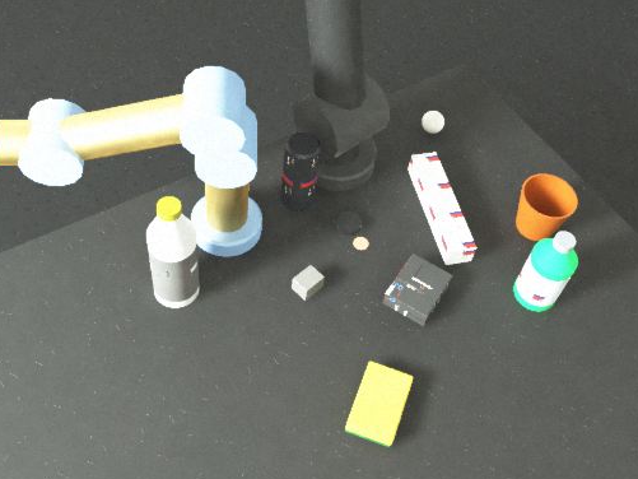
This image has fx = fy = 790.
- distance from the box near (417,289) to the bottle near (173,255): 35.9 centimeters
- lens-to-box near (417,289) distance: 116.4 centimeters
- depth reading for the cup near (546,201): 128.7 centimeters
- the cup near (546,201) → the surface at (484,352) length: 29.9 centimeters
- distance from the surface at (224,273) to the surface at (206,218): 8.6 centimeters
